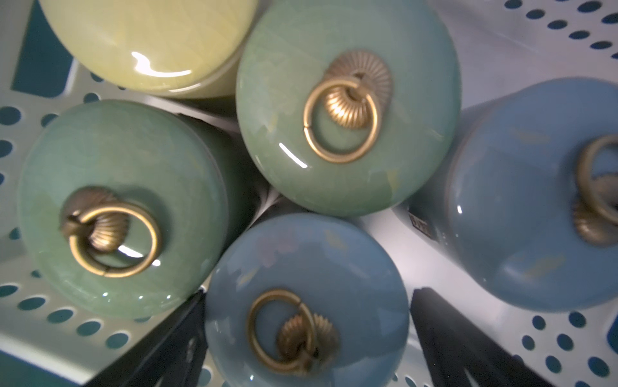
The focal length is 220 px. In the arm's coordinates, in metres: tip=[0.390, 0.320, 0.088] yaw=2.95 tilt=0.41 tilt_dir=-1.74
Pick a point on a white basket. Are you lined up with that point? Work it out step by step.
White basket: pixel (513, 53)
Spot straight below the gripper: (309, 309)
Error right in the image: about 0.143 m
Error up in the image: about 0.135 m
Image right, in the arm's axes = (cos(yaw), sin(yaw)) = (cos(2.95), sin(2.95)) = (-0.982, 0.190)
Image up, in the arm's axes = (-sin(yaw), cos(yaw)) = (-0.190, -0.982)
Move = error right * image right + error up * image up = 0.143 * (-0.982, 0.190) + 0.135 * (-0.190, -0.982) = (-0.166, -0.105) m
New position = tip + move = (0.390, 0.320) + (-0.166, -0.105) = (0.224, 0.215) m
Length of the move = sqrt((-0.166)^2 + (-0.105)^2) = 0.196 m
Lined up (within 0.02 m)? 0.196 >= 0.02, so no
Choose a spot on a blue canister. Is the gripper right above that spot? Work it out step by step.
Blue canister: pixel (516, 203)
Spot straight below the gripper: (309, 309)
Error right in the image: about 0.071 m
Error up in the image: about 0.046 m
Image right, in the arm's axes = (cos(yaw), sin(yaw)) = (cos(2.95), sin(2.95)) = (-0.982, 0.190)
Image up, in the arm's axes = (-sin(yaw), cos(yaw)) = (-0.190, -0.982)
Move = error right * image right + error up * image up = 0.071 * (-0.982, 0.190) + 0.046 * (-0.190, -0.982) = (-0.078, -0.032) m
New position = tip + move = (0.390, 0.320) + (-0.078, -0.032) = (0.312, 0.288) m
Length of the move = sqrt((-0.078)^2 + (-0.032)^2) = 0.084 m
Lined up (within 0.02 m)? 0.084 >= 0.02, so no
